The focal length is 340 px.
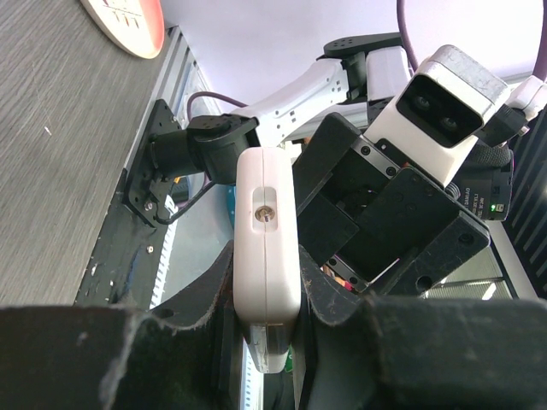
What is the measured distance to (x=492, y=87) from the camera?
0.163m

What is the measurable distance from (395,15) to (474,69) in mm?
559

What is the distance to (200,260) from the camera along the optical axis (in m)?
0.568

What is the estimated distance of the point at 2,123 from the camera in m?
0.262

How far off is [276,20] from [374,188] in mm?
540

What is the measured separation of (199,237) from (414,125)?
1.467 ft

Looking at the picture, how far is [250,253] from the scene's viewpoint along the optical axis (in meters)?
0.083

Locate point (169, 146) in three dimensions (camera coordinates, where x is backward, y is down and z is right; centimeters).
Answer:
(-43.7, -7.9, -13.7)

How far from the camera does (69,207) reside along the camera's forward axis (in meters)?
0.315

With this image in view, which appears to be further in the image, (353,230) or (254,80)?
(254,80)

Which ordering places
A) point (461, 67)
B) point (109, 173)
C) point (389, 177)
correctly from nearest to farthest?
1. point (461, 67)
2. point (389, 177)
3. point (109, 173)

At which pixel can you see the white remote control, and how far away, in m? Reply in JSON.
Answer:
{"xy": [267, 243], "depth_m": 0.084}

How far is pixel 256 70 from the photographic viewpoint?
71.6 centimetres

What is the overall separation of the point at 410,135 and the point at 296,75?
22.86 inches

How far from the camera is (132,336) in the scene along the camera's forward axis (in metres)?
0.036

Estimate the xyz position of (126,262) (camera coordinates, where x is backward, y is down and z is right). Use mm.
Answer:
(-380, 64, -169)

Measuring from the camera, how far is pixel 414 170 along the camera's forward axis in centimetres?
19.3

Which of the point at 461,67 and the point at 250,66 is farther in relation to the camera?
the point at 250,66
